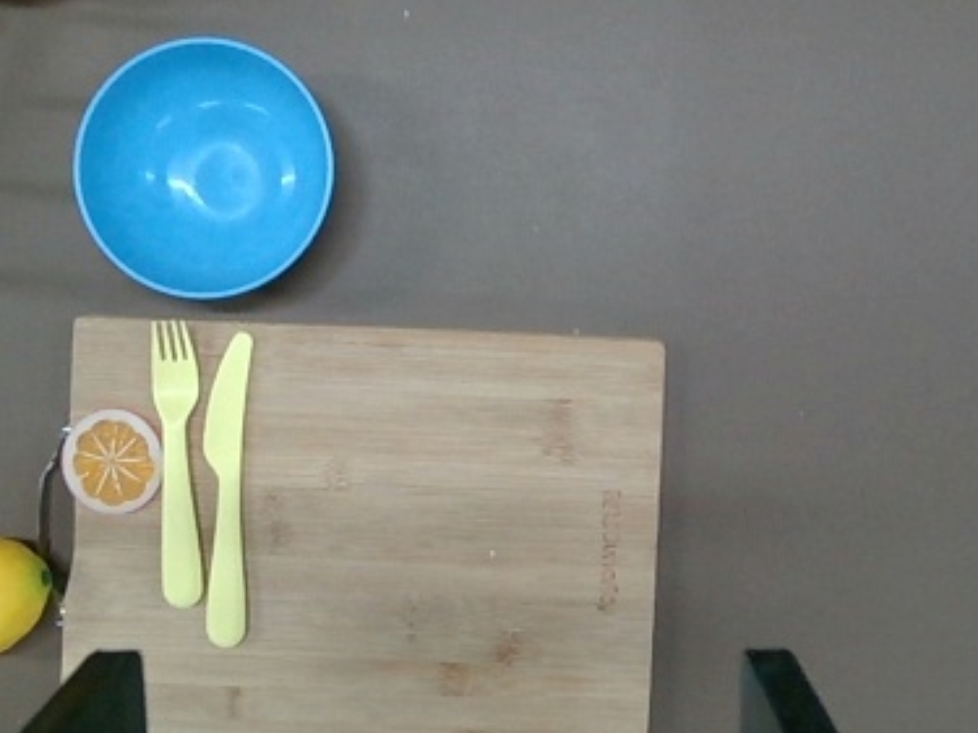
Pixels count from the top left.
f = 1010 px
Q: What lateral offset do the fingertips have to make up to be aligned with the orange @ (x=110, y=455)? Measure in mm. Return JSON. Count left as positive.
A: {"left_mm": 211}
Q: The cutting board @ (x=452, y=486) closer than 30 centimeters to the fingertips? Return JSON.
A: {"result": false}
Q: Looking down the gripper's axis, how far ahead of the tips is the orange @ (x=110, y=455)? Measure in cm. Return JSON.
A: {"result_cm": 38.9}
